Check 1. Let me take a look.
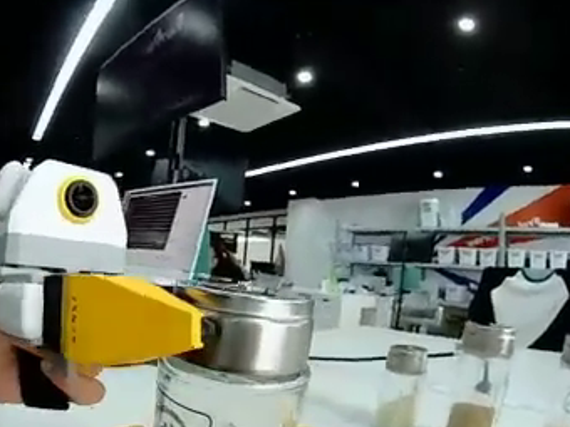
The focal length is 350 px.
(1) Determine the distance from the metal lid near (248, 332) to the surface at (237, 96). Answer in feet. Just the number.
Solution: 11.0
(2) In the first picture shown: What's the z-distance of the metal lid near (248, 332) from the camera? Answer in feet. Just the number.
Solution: 0.3
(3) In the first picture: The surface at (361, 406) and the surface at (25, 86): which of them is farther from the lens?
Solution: surface at (25, 86)
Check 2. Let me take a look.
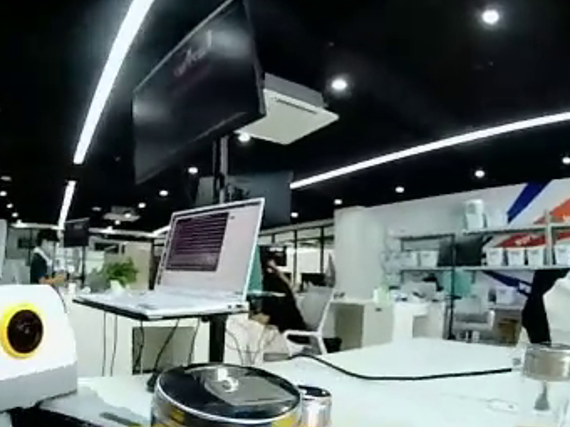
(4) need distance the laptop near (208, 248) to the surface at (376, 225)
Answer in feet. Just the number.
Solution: 16.6
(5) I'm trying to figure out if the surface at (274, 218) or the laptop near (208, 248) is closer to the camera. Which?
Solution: laptop near (208, 248)
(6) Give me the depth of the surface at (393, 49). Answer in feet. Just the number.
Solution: 9.4
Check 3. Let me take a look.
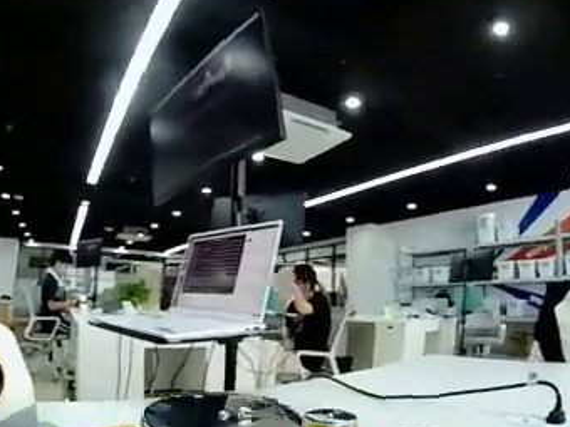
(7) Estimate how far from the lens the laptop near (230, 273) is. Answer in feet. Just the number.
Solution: 2.7
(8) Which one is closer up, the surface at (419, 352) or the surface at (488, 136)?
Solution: surface at (419, 352)
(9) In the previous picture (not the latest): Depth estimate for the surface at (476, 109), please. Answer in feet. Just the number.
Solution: 11.7
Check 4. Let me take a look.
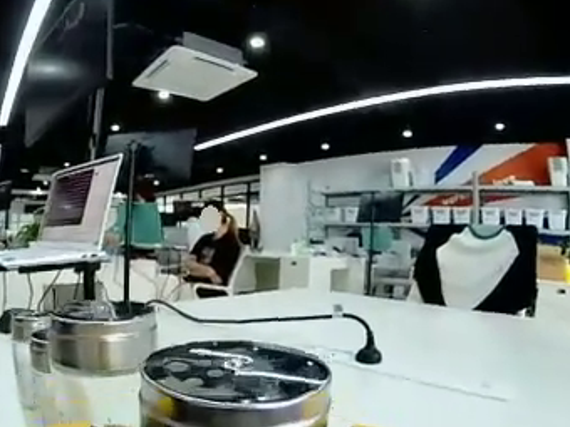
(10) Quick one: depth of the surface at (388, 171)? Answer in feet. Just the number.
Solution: 17.8
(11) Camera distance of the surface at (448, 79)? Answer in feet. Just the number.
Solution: 12.1
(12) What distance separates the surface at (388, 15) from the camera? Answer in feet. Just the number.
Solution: 9.1
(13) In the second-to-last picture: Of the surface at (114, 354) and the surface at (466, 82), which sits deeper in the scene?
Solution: surface at (466, 82)
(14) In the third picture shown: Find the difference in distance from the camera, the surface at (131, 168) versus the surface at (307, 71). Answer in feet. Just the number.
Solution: 5.5
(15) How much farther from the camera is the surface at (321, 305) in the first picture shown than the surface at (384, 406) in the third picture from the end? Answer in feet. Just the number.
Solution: 10.2
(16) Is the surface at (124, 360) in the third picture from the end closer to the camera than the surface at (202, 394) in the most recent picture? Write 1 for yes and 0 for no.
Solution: 0
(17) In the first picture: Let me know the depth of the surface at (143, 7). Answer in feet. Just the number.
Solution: 7.9
